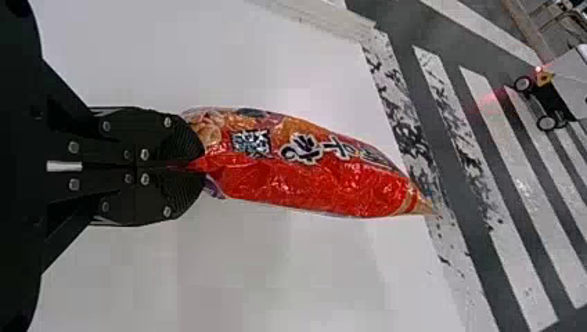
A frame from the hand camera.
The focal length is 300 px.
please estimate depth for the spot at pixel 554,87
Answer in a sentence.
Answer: The spot at pixel 554,87 sits about 3.40 m away.
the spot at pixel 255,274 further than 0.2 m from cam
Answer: yes
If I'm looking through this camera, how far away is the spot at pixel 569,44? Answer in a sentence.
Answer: The camera is 7.03 m from the spot at pixel 569,44.
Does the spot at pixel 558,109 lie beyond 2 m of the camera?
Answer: yes
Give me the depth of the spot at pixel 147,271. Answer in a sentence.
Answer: The camera is 0.25 m from the spot at pixel 147,271.
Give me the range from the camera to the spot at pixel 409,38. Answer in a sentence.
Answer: It's 2.65 m away.
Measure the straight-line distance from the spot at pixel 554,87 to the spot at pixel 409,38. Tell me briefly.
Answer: Roughly 2.10 m.
